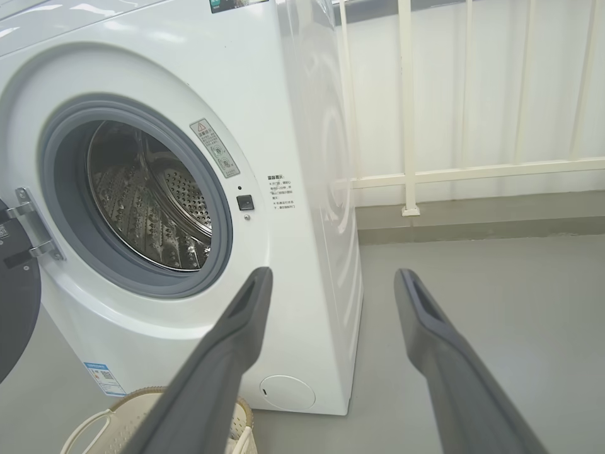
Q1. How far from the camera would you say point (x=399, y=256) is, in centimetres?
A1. The depth is 116.2 cm.

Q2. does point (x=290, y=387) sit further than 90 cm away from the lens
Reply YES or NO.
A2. NO.

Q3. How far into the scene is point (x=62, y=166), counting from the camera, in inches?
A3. It's 21.2 in away.

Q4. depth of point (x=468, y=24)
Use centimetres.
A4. About 106.7 cm.

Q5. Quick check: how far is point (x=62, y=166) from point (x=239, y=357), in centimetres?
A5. My estimate is 61.0 cm.

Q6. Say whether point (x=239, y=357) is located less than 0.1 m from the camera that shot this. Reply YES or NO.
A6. YES.

